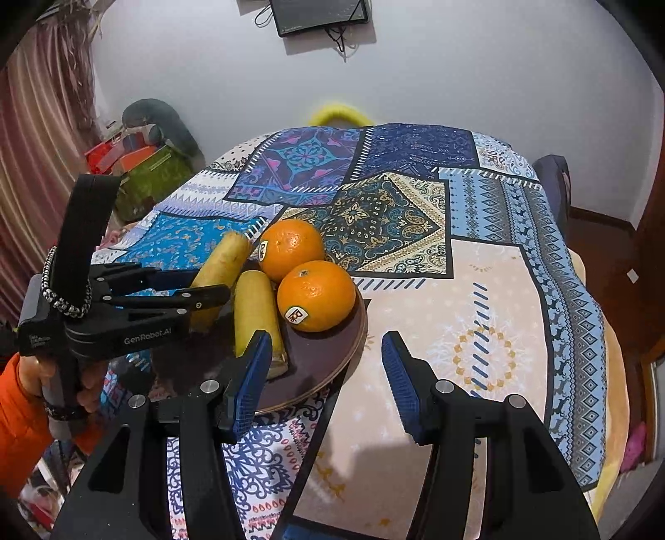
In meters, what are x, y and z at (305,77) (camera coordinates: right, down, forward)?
(-0.091, -0.916, 0.928)

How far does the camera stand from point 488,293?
0.195 meters

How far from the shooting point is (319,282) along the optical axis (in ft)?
0.615

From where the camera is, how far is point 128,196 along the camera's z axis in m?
1.114

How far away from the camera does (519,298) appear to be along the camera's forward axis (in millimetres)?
182

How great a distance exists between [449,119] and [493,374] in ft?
3.869

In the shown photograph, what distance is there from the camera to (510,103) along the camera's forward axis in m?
0.729

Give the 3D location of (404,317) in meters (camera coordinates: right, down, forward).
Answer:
(0.065, 0.035, 0.202)

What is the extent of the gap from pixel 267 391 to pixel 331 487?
0.265 ft

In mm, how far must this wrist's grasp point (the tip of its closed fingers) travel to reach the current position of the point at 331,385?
62

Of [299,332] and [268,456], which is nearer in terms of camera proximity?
[268,456]

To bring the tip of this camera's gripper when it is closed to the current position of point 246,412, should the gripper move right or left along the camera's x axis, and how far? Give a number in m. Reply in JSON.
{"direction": "left", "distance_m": 0.026}

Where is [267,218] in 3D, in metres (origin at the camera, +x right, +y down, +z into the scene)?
(-0.082, -0.082, 0.357)

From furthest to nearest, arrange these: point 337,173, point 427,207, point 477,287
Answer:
point 337,173 → point 427,207 → point 477,287

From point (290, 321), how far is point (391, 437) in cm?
11.1

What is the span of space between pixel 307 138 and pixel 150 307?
451mm

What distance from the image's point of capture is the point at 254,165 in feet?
1.429

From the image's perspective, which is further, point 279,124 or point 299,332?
point 279,124

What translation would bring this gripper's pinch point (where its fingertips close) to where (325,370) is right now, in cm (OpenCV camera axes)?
(-0.1, 2.7, 3.6)

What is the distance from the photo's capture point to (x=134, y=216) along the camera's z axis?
122.3 cm

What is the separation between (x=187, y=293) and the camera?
172 mm

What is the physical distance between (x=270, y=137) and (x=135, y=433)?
56.2cm

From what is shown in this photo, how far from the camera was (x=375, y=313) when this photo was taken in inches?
8.37

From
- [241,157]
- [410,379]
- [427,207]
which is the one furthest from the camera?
[241,157]

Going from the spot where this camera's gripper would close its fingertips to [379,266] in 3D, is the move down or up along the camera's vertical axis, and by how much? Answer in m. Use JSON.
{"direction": "up", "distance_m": 0.046}

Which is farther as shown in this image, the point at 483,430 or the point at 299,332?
the point at 299,332

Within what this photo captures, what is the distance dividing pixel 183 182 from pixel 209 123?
41.1 centimetres
